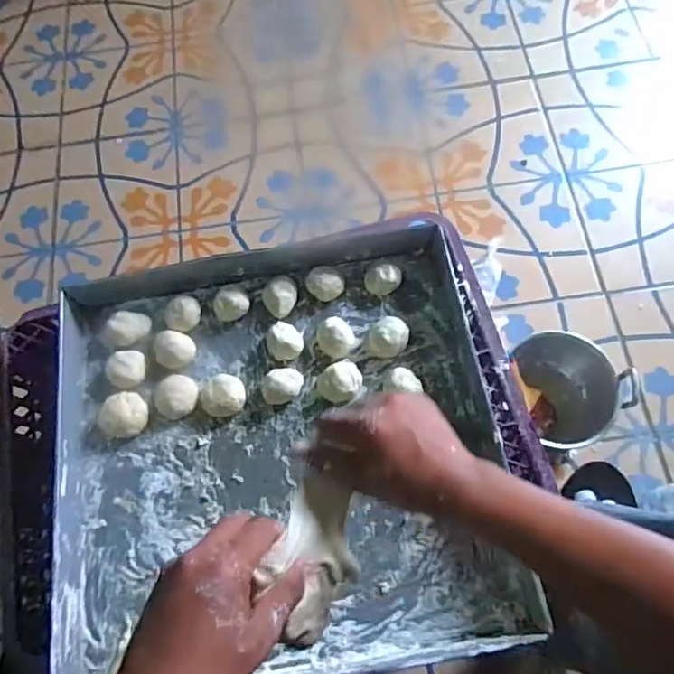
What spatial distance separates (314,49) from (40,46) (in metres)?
0.612

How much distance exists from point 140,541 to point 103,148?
84.1 centimetres

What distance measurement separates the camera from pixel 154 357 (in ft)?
2.172

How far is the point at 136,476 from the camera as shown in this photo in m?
0.610

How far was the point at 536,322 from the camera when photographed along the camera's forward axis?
0.948m

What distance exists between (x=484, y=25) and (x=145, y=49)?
2.441ft

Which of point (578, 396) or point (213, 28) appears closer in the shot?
point (578, 396)

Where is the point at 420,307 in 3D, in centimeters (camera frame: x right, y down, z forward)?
(10.1, -3.5, 65.6)

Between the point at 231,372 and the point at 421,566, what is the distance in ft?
0.990

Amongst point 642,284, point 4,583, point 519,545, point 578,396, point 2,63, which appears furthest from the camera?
point 2,63

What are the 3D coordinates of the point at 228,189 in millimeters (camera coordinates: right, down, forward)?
(-216, -294, 1081)

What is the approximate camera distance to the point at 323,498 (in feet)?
1.340

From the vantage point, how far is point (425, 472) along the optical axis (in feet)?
1.239

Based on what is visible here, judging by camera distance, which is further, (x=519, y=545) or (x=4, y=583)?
(x=4, y=583)

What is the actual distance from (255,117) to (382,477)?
3.179 feet

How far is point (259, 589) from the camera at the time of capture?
1.174 ft

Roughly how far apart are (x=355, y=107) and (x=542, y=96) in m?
0.383

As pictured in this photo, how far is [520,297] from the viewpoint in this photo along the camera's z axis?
3.139 ft

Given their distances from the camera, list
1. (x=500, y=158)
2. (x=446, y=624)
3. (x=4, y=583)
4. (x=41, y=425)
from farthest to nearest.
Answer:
(x=500, y=158)
(x=41, y=425)
(x=4, y=583)
(x=446, y=624)

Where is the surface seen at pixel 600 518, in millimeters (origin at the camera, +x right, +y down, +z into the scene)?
(170, 117, 352)

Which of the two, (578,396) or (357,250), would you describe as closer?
(357,250)

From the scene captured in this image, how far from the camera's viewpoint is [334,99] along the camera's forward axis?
113.8 cm

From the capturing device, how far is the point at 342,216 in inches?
40.86
